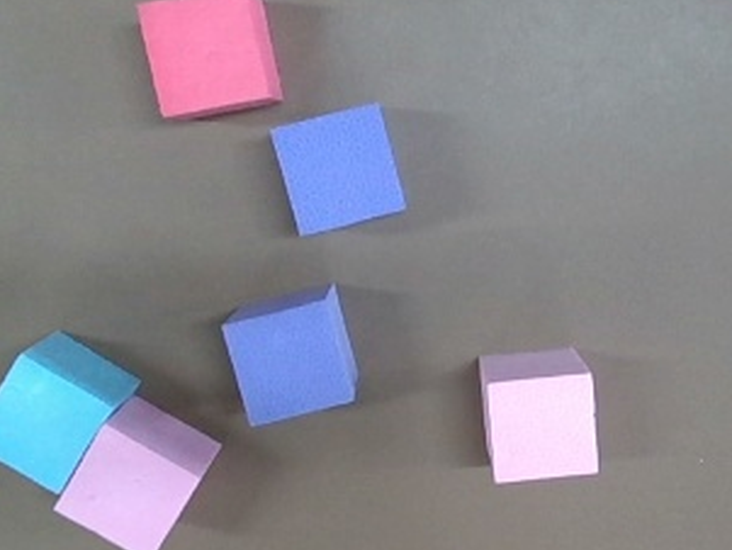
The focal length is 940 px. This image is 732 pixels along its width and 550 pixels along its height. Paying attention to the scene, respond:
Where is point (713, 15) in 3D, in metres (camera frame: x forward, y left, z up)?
(0.546, -0.209, 0.156)

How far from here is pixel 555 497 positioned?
1.961 ft

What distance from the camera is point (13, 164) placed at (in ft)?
1.924

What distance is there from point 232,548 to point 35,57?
0.325 m

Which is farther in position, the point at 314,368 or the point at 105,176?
the point at 105,176

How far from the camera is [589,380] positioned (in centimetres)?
52.3

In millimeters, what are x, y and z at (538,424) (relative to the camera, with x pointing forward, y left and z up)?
(529, -99, -85)

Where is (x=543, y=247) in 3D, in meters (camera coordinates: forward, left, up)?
(0.574, -0.110, 0.017)

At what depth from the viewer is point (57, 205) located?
589 millimetres

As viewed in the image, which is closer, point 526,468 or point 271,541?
point 526,468

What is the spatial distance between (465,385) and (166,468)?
185mm

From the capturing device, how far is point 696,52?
550 mm

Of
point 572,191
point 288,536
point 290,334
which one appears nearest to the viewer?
point 290,334

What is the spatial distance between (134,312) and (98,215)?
0.063m

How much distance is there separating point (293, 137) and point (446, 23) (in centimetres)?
12.2

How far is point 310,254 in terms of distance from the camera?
58.5 centimetres

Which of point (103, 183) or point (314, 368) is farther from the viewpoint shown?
point (103, 183)

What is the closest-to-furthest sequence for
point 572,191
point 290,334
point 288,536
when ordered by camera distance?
point 290,334, point 572,191, point 288,536

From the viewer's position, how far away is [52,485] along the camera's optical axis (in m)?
0.553

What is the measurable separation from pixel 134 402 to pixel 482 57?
296 millimetres

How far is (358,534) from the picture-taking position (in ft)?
1.999

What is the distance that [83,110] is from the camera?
0.579m
